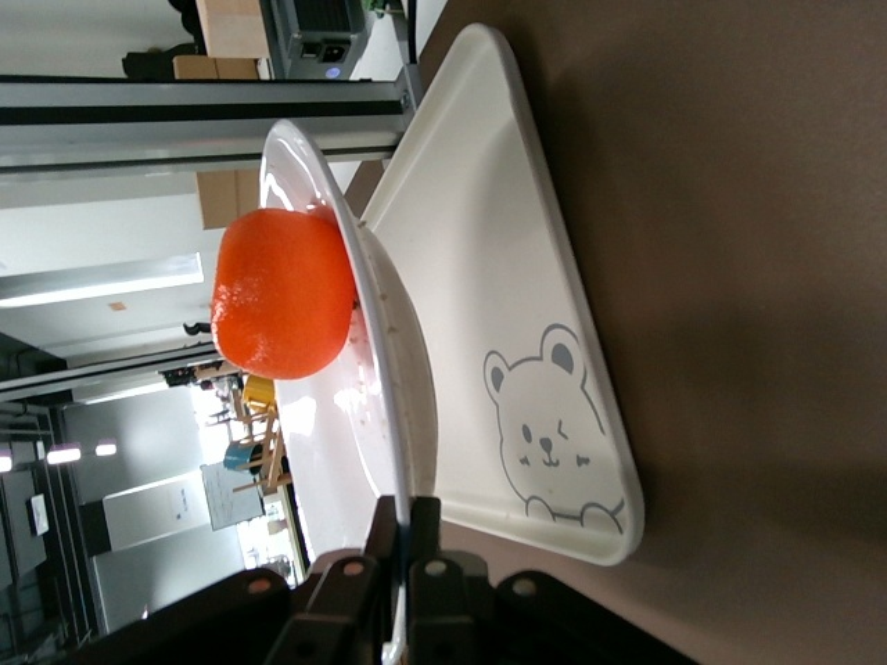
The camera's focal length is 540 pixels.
the orange observed depth: 19.9 cm
the orange width across: 5.2 cm
